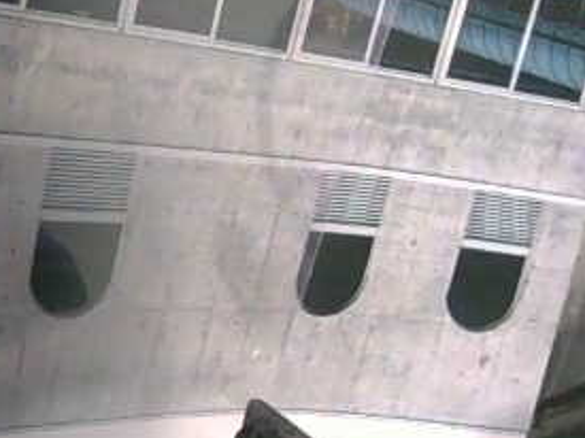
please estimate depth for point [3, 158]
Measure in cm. 14.1 cm
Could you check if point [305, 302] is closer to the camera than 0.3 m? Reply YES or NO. YES
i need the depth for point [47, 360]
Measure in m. 0.159 m
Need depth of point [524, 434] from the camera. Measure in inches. 8.9 in
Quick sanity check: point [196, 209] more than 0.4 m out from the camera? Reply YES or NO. NO
